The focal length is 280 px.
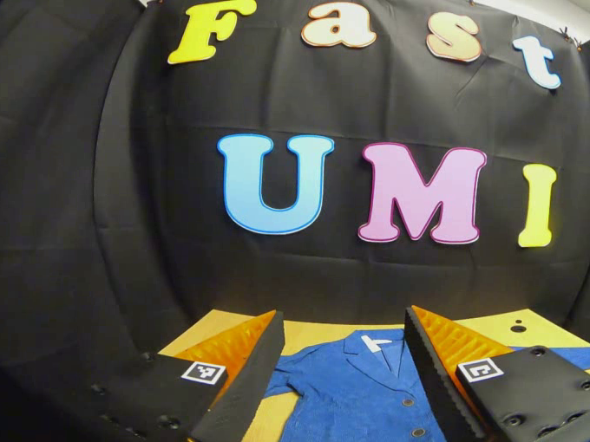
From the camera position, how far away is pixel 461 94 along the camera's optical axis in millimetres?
645

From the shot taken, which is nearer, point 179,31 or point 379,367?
point 379,367

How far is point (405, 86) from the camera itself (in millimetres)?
676

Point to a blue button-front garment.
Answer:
(354,413)

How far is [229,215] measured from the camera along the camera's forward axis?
0.809m

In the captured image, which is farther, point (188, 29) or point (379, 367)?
point (188, 29)

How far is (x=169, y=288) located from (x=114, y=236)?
29.9 cm

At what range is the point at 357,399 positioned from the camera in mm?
435

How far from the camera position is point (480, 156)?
65.5 centimetres

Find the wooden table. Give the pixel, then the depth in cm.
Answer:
(523, 328), 59.2 cm

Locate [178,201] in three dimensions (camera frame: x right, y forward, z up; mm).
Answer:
(-378, 837, 62)

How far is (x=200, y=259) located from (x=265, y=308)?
0.905 ft

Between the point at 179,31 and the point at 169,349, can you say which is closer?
the point at 169,349

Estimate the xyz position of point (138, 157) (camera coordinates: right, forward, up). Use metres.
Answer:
(-0.549, 0.824, 0.227)

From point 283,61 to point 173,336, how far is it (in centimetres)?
120.5

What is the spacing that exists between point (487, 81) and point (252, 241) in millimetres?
949

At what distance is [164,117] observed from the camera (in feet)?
2.624

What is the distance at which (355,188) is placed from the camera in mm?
739

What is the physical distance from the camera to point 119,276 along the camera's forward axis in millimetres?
823
